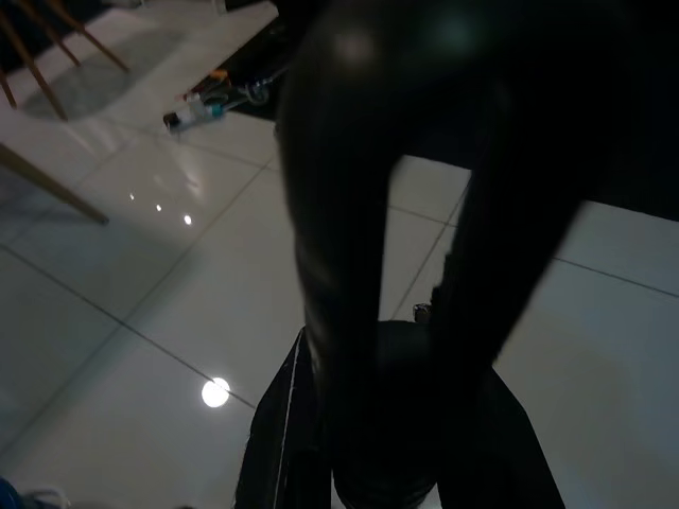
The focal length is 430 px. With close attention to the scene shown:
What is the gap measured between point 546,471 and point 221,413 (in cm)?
85.7

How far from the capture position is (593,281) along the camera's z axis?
33.64 inches

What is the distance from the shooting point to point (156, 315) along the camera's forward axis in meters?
0.98

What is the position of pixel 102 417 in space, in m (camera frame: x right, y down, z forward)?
(-0.484, 0.341, 0.864)

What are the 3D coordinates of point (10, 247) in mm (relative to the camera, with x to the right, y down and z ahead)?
(-953, -7, 1224)

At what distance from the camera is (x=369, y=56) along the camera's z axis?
0.05 metres

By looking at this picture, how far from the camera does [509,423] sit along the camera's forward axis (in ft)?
0.22

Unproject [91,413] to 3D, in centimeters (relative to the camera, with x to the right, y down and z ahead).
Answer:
(-51.1, 33.6, 87.2)

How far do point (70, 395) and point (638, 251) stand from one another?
1227 millimetres

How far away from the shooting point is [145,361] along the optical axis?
0.92 metres

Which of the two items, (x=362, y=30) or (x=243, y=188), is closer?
(x=362, y=30)

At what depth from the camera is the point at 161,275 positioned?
105.6 cm

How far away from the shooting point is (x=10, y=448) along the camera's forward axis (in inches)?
33.87

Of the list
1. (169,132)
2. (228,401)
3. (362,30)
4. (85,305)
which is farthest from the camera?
(169,132)

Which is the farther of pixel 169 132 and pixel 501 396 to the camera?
pixel 169 132

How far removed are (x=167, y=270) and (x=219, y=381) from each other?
13.54 inches

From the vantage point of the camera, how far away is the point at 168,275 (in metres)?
1.05

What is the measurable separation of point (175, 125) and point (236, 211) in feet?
1.65

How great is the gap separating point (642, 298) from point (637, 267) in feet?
0.23

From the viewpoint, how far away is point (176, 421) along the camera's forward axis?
0.83m

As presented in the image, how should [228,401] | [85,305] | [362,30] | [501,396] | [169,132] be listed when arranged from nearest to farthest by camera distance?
1. [362,30]
2. [501,396]
3. [228,401]
4. [85,305]
5. [169,132]

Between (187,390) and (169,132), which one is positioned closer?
(187,390)
